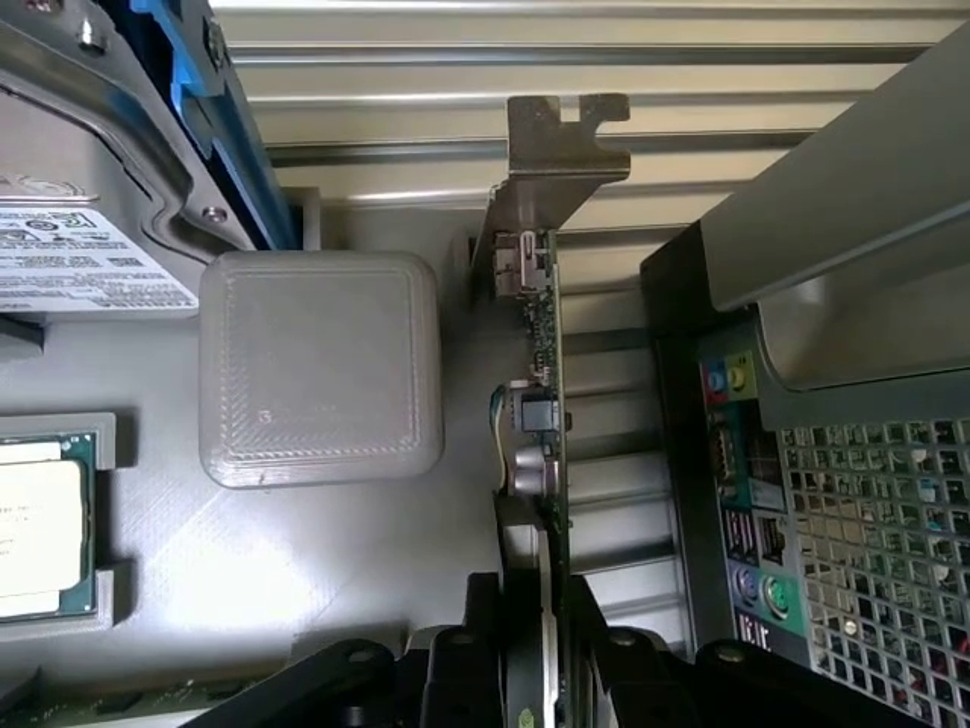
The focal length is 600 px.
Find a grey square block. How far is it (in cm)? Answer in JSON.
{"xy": [320, 372], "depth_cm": 7.1}
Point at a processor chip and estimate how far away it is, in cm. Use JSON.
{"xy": [38, 531], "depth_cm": 17.4}
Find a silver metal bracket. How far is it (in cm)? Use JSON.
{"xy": [560, 160], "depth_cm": 10.2}
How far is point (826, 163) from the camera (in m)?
0.130
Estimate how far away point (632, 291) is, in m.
0.233
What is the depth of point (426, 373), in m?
0.072
